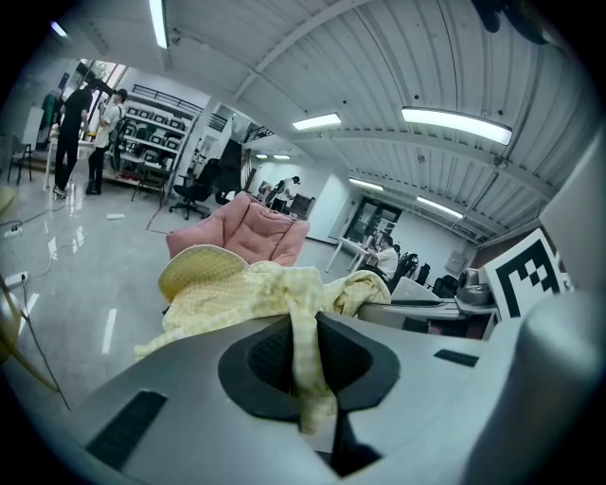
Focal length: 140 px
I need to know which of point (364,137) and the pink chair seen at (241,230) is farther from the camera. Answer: point (364,137)
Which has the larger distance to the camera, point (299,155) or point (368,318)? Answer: point (299,155)
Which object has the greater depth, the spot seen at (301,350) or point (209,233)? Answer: point (209,233)
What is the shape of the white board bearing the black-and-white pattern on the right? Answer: The board is flat and four-sided.
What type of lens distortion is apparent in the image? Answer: Wide-angle fisheye distortion
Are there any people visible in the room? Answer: Yes, there are.
